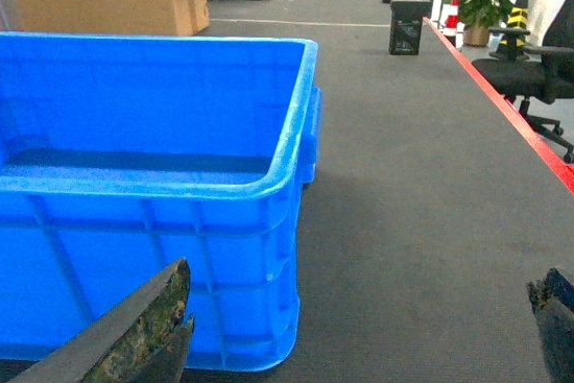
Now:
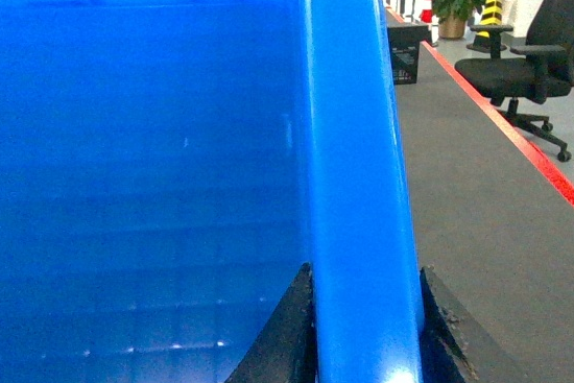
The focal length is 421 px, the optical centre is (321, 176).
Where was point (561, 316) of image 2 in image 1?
[489, 200]
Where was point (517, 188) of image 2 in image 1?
[483, 128]
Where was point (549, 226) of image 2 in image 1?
[501, 151]
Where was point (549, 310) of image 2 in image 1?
[481, 196]
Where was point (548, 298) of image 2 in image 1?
[482, 190]
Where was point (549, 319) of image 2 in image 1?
[479, 201]
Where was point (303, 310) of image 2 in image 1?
on the gripper
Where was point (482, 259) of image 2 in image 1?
[437, 165]
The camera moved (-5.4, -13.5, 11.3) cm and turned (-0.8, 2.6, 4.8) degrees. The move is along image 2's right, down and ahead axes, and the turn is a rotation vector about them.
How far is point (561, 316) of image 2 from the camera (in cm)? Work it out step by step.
In image 1: (489, 200)
Lens distortion: small
Corrected for the turn = (489, 200) rotated by (0.8, -2.6, -4.8) degrees = (468, 181)
Parallax in y = 181 − 316 = -135 px
Pixels from centre = 181 − 176 = 5 px
Depth = (focal length × move down − pixels from centre × move ahead) ÷ parallax = (421 × (-13.5) − 5 × 11.3) ÷ (-135) = (-5683.5 − 56.5) ÷ (-135) = -5740 ÷ (-135) = 42.5 cm
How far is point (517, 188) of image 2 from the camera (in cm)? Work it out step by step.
In image 1: (483, 128)
Lens distortion: small
Corrected for the turn = (483, 128) rotated by (0.8, -2.6, -4.8) degrees = (457, 110)
Parallax in y = 110 − 188 = -78 px
Pixels from centre = 110 − 176 = -66 px
Depth = (focal length × move down − pixels from centre × move ahead) ÷ parallax = (421 × (-13.5) − (-66) × 11.3) ÷ (-78) = (-5683.5 − (-745.8)) ÷ (-78) = -4937.7 ÷ (-78) = 63.3 cm
